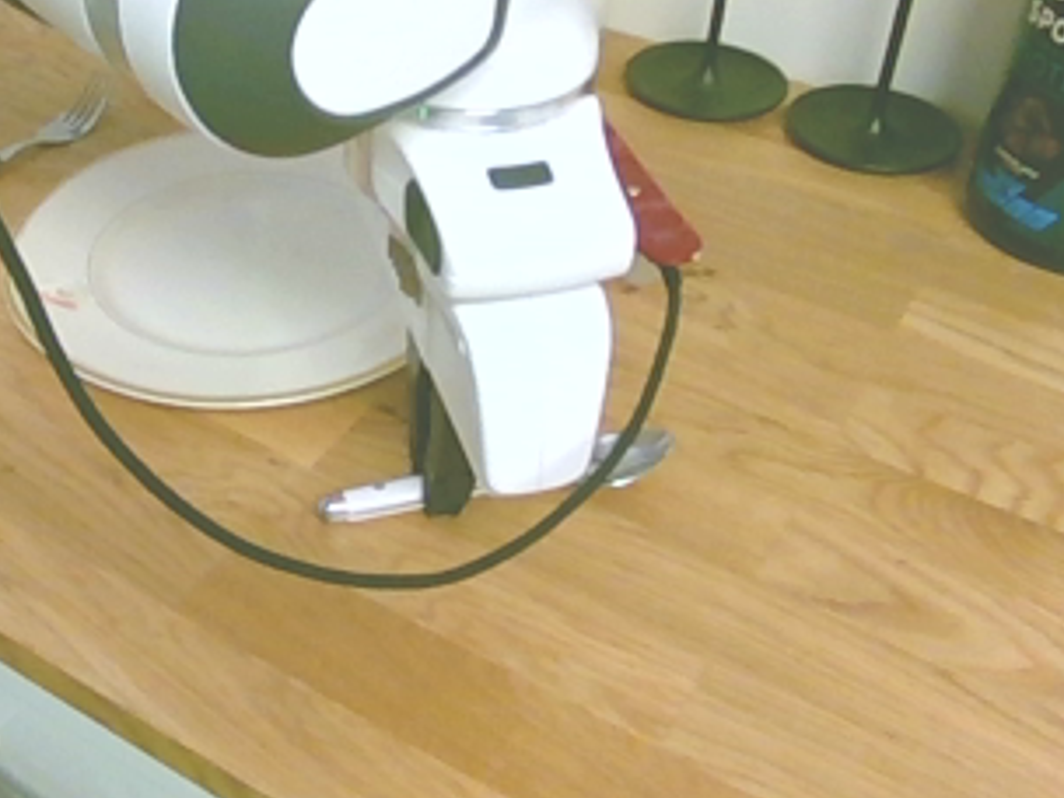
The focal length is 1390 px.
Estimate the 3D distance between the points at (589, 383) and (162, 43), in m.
0.18
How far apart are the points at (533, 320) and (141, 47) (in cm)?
15.3
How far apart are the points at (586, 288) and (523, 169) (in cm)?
4.4
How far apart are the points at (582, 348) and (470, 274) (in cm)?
4.8
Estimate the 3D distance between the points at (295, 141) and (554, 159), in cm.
10.8
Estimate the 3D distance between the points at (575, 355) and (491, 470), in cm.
5.0
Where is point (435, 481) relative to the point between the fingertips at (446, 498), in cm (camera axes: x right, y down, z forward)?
-0.6, -1.1, -2.8
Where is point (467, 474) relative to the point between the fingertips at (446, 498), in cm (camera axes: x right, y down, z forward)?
0.7, -1.4, -2.7
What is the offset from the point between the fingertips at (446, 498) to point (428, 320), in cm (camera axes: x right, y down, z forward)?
-1.3, -7.8, -9.2
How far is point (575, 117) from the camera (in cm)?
46.2
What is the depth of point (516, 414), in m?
0.45
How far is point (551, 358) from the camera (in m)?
0.45
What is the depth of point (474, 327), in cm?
44.3
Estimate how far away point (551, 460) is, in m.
0.47
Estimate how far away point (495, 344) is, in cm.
44.3
